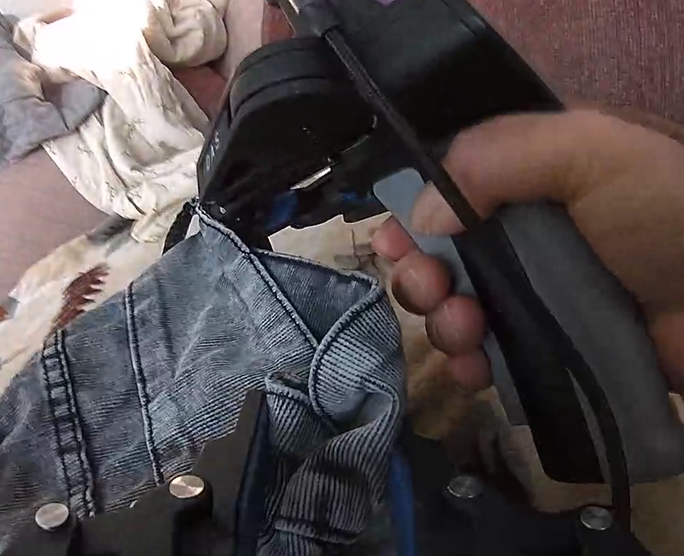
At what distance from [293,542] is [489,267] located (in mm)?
88

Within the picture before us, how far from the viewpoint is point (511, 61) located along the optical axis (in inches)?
3.49

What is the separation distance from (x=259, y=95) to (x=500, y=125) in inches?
2.41

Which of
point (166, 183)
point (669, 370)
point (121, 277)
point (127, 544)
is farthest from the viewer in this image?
point (166, 183)

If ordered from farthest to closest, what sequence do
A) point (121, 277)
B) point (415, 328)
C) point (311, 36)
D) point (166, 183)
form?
point (166, 183)
point (121, 277)
point (415, 328)
point (311, 36)

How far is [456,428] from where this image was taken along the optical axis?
0.174 m

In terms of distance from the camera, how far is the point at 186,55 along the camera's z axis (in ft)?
2.053

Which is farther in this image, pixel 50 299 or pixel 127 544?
pixel 50 299

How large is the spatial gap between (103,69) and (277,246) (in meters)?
0.403

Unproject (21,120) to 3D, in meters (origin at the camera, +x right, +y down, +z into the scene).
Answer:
(-0.416, -0.211, 0.445)

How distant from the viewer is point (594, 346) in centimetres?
9.1

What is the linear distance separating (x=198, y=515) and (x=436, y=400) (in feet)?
0.464

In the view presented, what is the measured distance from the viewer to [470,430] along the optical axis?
0.171 metres

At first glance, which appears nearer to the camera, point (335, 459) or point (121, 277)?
point (335, 459)

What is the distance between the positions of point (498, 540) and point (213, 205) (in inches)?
5.74

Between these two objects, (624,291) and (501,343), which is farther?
(501,343)

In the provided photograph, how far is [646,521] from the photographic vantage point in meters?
0.120

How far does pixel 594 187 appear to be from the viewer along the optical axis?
0.282 ft

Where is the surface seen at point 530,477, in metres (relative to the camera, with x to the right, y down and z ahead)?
(0.075, 0.078, 0.152)

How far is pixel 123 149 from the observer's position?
52.0 cm

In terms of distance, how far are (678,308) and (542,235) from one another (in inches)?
1.52

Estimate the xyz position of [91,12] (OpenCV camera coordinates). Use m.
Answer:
(-0.366, -0.401, 0.499)

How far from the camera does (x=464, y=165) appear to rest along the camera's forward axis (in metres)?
0.100
